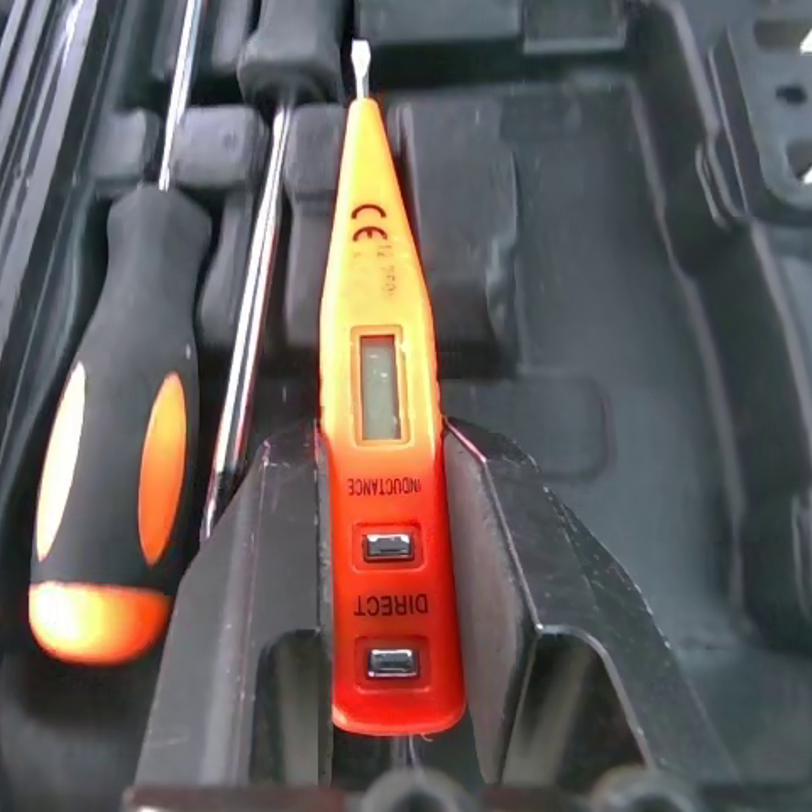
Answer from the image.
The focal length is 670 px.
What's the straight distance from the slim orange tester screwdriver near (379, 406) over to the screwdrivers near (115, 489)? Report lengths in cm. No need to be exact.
5 centimetres
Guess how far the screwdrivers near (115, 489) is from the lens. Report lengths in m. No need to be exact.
0.11 metres
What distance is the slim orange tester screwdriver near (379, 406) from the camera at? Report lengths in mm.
90 millimetres
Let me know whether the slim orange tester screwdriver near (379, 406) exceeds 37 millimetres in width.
no
